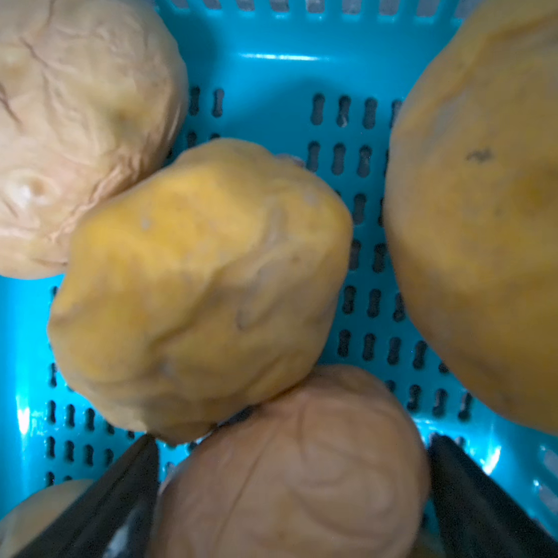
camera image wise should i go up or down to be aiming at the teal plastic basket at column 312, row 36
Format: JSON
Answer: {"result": "up"}
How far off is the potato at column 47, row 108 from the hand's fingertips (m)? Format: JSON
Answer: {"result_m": 0.103}
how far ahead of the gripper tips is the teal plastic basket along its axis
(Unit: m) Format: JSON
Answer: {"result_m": 0.065}
